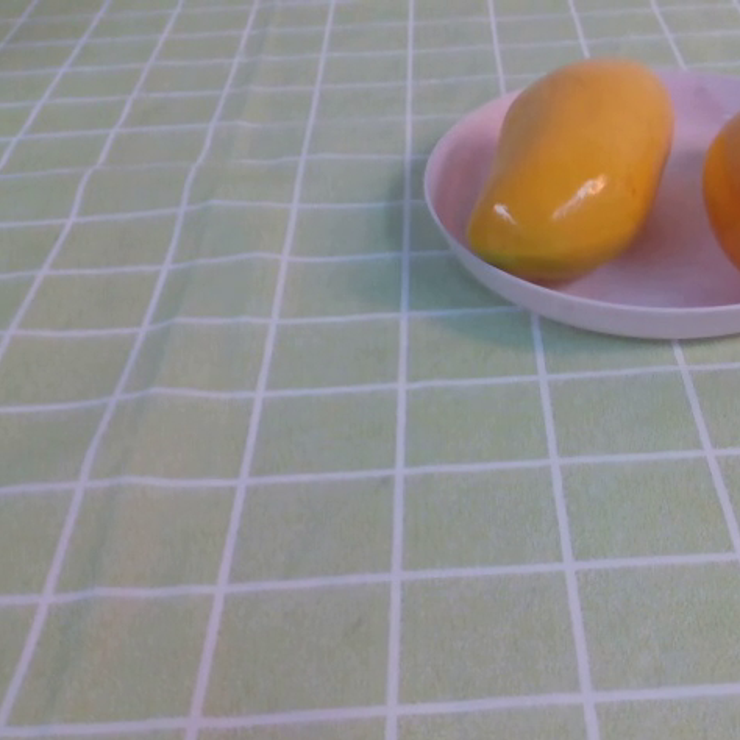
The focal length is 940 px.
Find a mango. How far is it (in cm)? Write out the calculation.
Pixel: (584, 141)
Edge pixels: (499, 141), (655, 196)
Size in the image = √((655 - 499)² + (196 - 141)²) = 165 px
True size ≈ 6.2 cm
Distance = focal length × true size / size in the image = 940 × 6.2 / 165 = 35.3 cm
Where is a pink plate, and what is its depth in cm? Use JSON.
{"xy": [675, 288], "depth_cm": 35.6}
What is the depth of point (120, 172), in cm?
44.2
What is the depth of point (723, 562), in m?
0.264
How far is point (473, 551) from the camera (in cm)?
27.0
